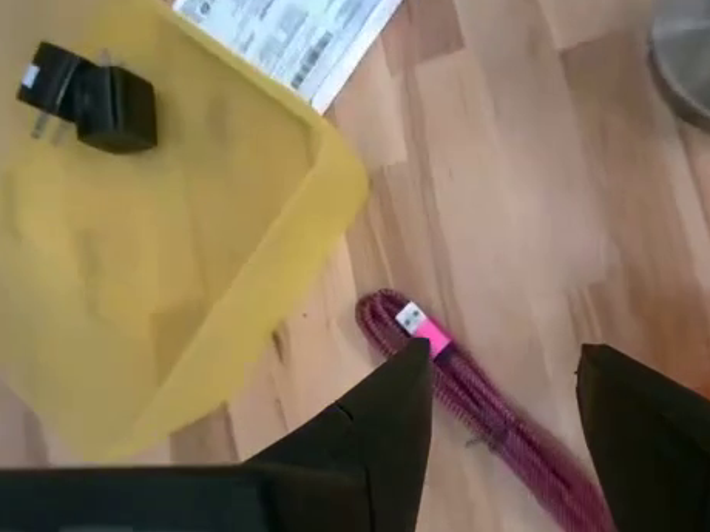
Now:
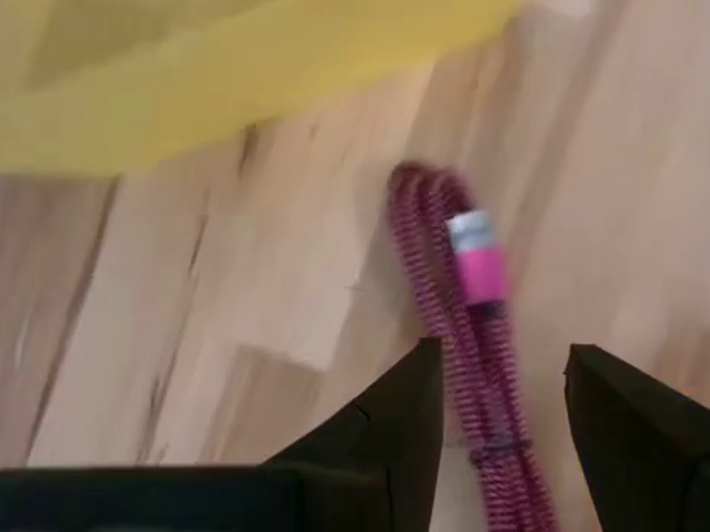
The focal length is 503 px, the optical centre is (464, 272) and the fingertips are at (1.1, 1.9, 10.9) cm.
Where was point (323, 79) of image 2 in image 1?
[291, 286]
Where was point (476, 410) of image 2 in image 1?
[471, 416]
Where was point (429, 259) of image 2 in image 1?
[397, 346]
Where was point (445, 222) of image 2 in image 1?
[395, 319]
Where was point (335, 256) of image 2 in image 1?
[353, 376]
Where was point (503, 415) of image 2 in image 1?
[492, 412]
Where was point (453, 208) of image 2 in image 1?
[395, 309]
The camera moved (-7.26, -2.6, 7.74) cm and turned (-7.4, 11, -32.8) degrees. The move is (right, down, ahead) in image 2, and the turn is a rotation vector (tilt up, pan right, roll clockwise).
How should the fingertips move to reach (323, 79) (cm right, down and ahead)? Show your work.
Match in image 1: (291, 286)
Lens distortion: small
Without the rotation = (291, 286) rotated by (7.4, -11, 32.8) degrees = (217, 87)
Shift in x = 217 - 323 = -106 px
Pixels from centre = 217 - 464 = -247 px
Depth = (focal length · move right - pixels from centre · move ahead) / shift = (503 · (-7.26) - (-247) · 7.74) / (-106) = (-3651.78 - (-1911.78)) / (-106) = -1740 / (-106) = 16.4 cm
Right of the camera = (x - centre x) · depth / focal length = (323 - 464) · 16.4 / 503 = -4.6 cm
Down from the camera = (y - centre y) · depth / focal length = (79 - 272) · 16.4 / 503 = -6.3 cm
Offset = (right, down, depth) - fingertips = (-4.6, -6.3, 16.4) - (1.1, 1.9, 10.9) = (-5.7, -8.2, 5.5) cm
Would the fingertips close on that exact spot? no
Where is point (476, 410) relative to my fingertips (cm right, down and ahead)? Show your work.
Match in image 1: (471, 416)
Lens distortion: small
Without the rotation = (471, 416) rotated by (7.4, -11, 32.8) degrees = (318, 308)
Shift in x = 318 - 476 = -158 px
Pixels from centre = 318 - 464 = -146 px
Depth = (focal length · move right - pixels from centre · move ahead) / shift = (503 · (-7.26) - (-146) · 7.74) / (-158) = (-3651.78 - (-1130.04)) / (-158) = -2521.74 / (-158) = 16.0 cm
Right of the camera = (x - centre x) · depth / focal length = (476 - 464) · 16.0 / 503 = 0.4 cm
Down from the camera = (y - centre y) · depth / focal length = (410 - 272) · 16.0 / 503 = 4.4 cm
Offset = (right, down, depth) - fingertips = (0.4, 4.4, 16.0) - (1.1, 1.9, 10.9) = (-0.7, 2.5, 5.1) cm
Would the fingertips close on that exact spot? no
